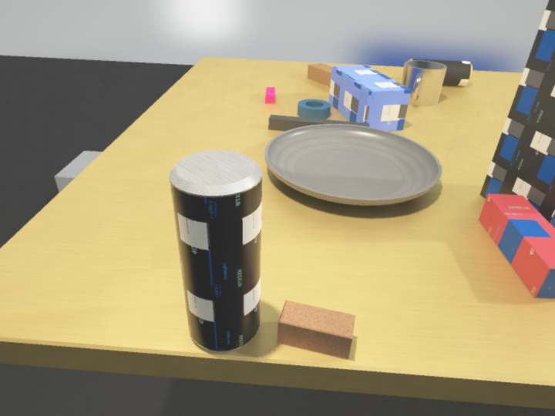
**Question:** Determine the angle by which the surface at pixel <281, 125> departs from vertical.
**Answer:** ~0°

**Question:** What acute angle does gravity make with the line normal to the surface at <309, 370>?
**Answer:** ~89°

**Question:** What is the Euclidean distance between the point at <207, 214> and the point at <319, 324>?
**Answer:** ~11.9cm

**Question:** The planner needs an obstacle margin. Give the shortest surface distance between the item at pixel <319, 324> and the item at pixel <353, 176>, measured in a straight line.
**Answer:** ~15.6cm

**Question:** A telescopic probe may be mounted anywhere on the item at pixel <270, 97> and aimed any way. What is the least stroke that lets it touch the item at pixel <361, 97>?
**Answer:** ~10.4cm

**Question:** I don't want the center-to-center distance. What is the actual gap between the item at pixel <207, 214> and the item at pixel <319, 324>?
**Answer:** ~1.5cm

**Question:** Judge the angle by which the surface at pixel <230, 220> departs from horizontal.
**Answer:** ~90°

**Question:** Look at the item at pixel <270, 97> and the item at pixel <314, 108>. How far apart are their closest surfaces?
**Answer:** ~5.8cm

